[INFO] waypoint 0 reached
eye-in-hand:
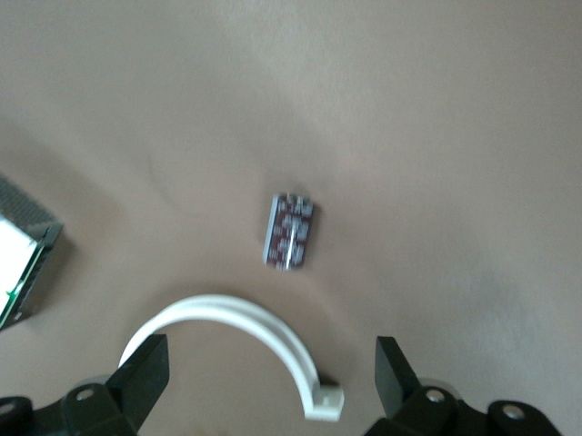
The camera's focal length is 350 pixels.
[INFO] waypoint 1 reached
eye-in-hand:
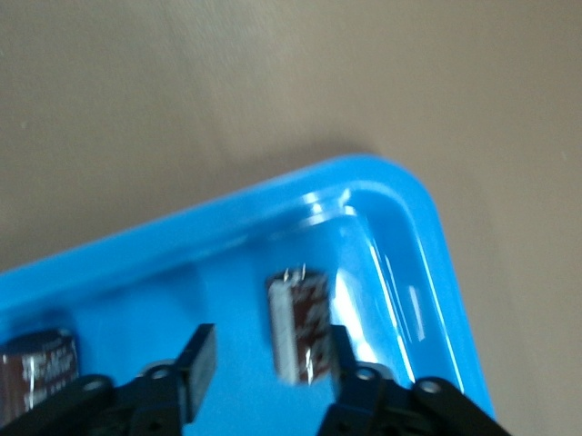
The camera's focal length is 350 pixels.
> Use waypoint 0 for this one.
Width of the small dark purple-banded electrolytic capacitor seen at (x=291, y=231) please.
28 millimetres
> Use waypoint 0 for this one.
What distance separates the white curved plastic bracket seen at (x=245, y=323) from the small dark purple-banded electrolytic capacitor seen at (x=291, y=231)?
78 millimetres
